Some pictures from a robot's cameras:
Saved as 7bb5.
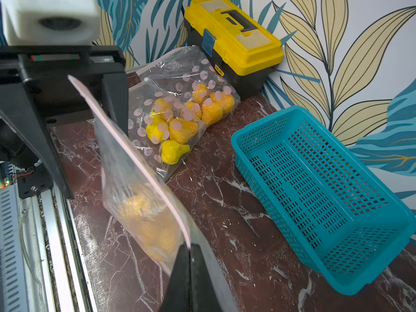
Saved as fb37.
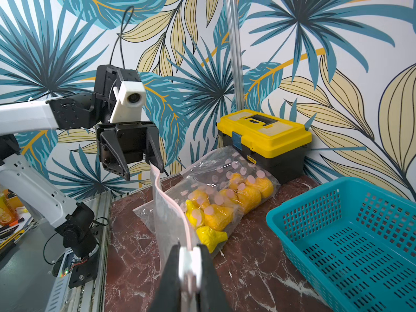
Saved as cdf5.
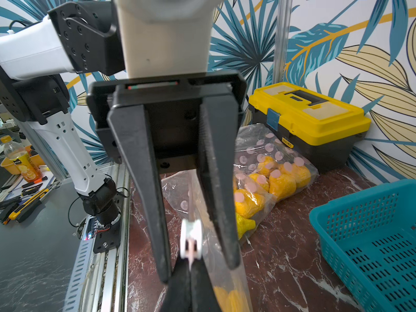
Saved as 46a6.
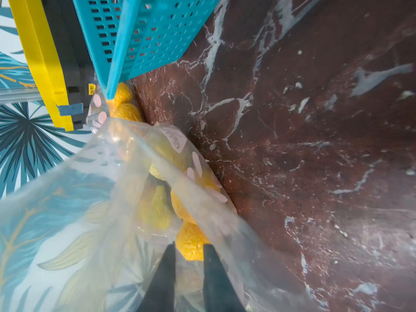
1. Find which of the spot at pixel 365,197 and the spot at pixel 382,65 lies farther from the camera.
the spot at pixel 365,197
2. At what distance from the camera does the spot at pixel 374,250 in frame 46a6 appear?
approximately 0.140 m
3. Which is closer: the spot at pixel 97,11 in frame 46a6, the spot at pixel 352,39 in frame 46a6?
the spot at pixel 352,39 in frame 46a6
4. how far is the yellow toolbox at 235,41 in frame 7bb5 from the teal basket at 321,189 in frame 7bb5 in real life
approximately 0.470 m
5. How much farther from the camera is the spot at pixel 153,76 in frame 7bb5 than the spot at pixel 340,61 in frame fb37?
0.094 m
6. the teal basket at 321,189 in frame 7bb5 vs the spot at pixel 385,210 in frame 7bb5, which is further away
the teal basket at 321,189 in frame 7bb5
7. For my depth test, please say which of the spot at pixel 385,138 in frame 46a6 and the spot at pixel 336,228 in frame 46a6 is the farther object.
the spot at pixel 336,228 in frame 46a6
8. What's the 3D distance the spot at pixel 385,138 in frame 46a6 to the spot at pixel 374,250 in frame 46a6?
approximately 0.076 m
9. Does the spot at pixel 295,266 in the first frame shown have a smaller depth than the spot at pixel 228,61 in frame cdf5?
yep
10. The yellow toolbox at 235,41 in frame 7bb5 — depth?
approximately 0.524 m
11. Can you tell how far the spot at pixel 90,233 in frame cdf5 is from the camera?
approximately 0.498 m
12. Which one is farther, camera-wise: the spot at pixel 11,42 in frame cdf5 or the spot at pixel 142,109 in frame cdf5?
the spot at pixel 11,42 in frame cdf5
